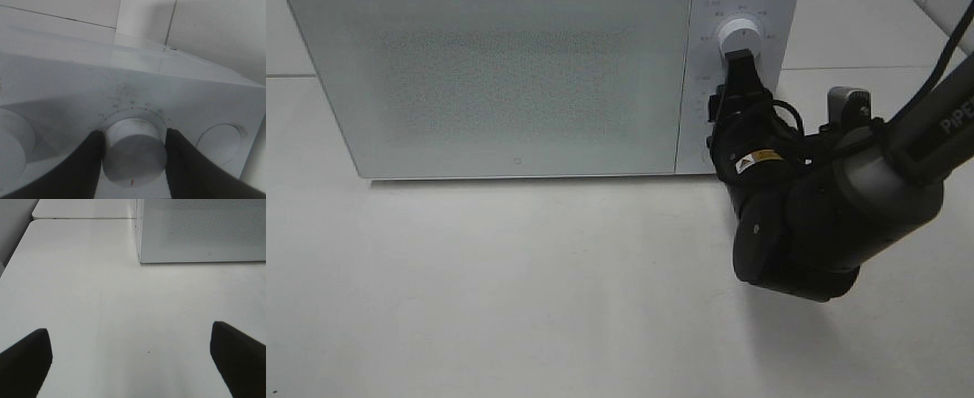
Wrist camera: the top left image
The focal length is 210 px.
<question>Where along the depth axis is the round white timer dial located at (134, 151), counting from the camera?
[a] 0.305 metres [b] 0.183 metres [c] 0.109 metres [d] 0.066 metres</question>
<answer>c</answer>
<question>Does the round white timer dial located at (134, 151) have a width larger than 0.08 metres?
[a] Yes [b] No</question>
<answer>b</answer>
